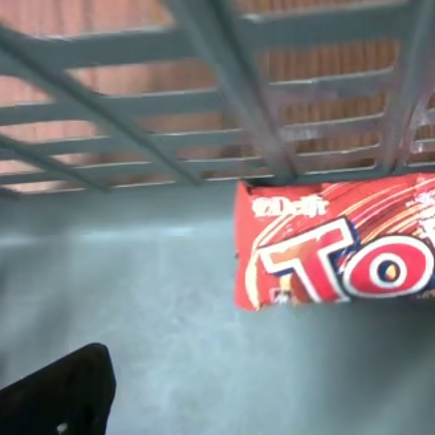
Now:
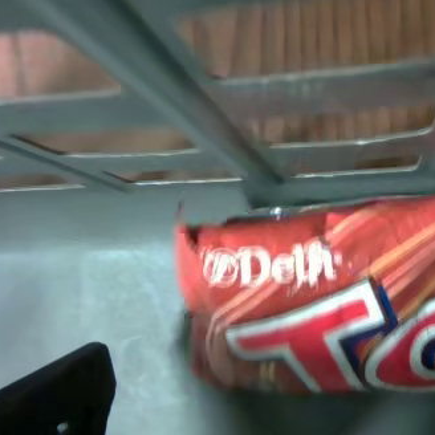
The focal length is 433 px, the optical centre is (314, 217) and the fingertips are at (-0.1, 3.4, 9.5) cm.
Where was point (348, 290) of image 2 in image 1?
[331, 222]
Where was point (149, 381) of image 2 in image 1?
[205, 314]
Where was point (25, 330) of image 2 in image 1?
[119, 283]
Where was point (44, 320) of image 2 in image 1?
[132, 276]
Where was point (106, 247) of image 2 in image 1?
[177, 226]
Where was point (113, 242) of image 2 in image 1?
[182, 222]
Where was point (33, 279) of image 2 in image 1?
[125, 248]
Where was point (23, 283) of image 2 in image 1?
[118, 251]
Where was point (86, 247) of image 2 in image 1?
[163, 226]
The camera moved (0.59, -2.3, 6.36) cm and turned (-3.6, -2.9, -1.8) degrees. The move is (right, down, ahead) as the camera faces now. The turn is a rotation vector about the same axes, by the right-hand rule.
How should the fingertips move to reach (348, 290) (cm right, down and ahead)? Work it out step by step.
Match in image 1: (331, 222)
Lens distortion: small
With the camera's turn undone = (331, 222) rotated by (3.6, 2.9, 1.8) degrees = (353, 196)
Shift in y = 196 - 290 = -94 px
Pixels from centre = 196 - 217 = -21 px
Depth = (focal length * move down - pixels from centre * move ahead) / shift = (433 * (-2.3) - (-21) * 6.36) / (-94) = (-995.9 - (-133.56)) / (-94) = -862.34 / (-94) = 9.2 cm
Right of the camera = (x - centre x) * depth / focal length = (348 - 314) * 9.2 / 433 = 0.7 cm
Down from the camera = (y - centre y) * depth / focal length = (290 - 217) * 9.2 / 433 = 1.6 cm
Offset = (right, down, depth) - fingertips = (0.7, 1.6, 9.2) - (-0.1, 3.4, 9.5) = (0.8, -1.8, -0.3) cm
Between the fingers? no
